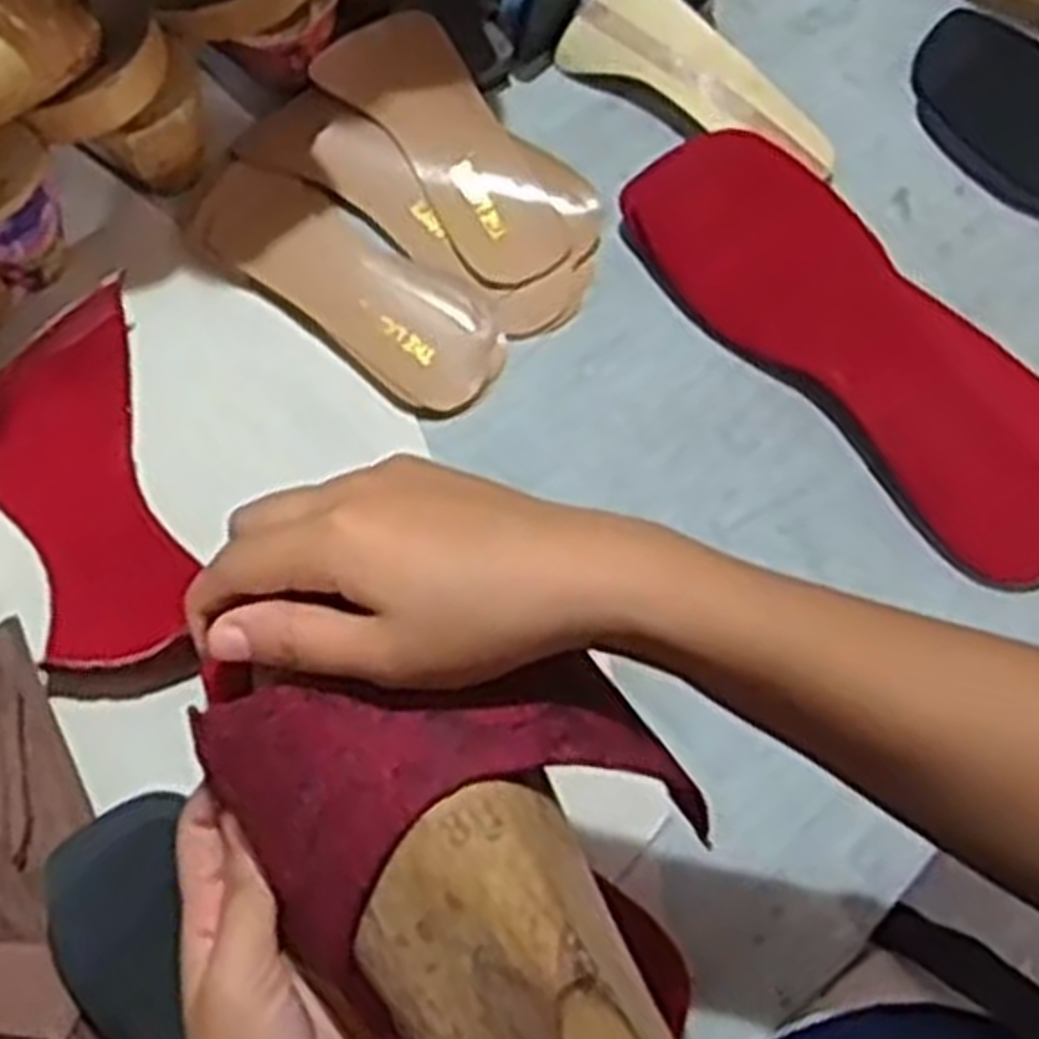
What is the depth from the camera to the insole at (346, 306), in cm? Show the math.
Edges: (209, 182), (486, 391)
Real size across the view ~ 16.3 cm
Size in pixels = sqrt((486 - 209)**2 + (391 - 182)**2) = 347 px
Focal length ~ 1400 px
Depth = focal length * real size / size in pixels = 1400 * 16.3 / 347 = 65.8 cm
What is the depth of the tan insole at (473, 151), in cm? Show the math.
Edges: (363, 26), (562, 268)
Real size across the view ~ 15.5 cm
Size in pixels = sqrt((562 - 363)**2 + (268 - 26)**2) = 313 px
Depth = focal length * real size / size in pixels = 1400 * 15.5 / 313 = 69.3 cm
